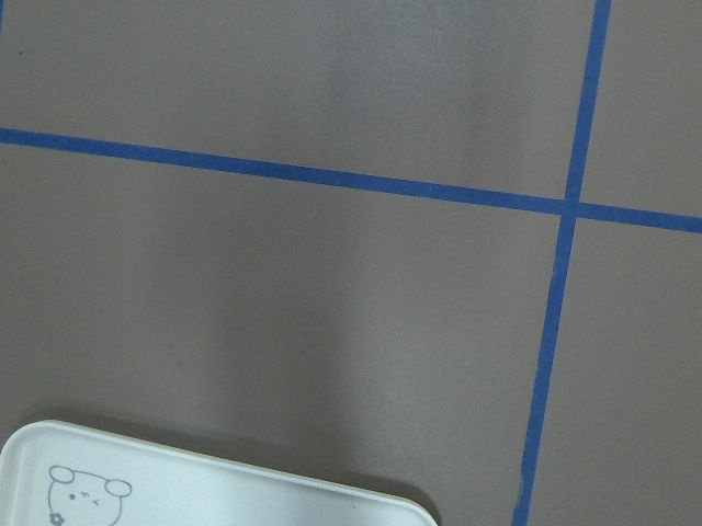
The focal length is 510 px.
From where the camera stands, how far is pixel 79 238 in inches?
13.69

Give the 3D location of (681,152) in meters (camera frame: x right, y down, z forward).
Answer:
(0.215, -0.071, 0.328)

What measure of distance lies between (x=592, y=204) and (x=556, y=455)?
6.74 inches

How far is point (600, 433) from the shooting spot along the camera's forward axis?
34.1cm

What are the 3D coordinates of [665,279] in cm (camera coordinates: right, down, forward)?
(20.8, 1.2, 33.4)

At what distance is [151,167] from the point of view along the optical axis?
343 millimetres

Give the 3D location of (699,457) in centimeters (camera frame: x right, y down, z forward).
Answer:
(23.5, 13.3, 34.0)

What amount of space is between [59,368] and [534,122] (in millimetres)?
365

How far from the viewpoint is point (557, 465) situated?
0.344 meters

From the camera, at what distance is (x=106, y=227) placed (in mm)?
347

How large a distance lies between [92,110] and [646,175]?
37.1 centimetres

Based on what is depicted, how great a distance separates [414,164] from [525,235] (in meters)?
0.088

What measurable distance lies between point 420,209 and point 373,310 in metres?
0.075

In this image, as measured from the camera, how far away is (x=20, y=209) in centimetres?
34.8

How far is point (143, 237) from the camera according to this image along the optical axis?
34.6 cm

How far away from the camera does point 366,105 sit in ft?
1.099

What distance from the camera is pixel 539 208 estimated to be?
334 mm

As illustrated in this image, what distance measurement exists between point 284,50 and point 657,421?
0.352 m
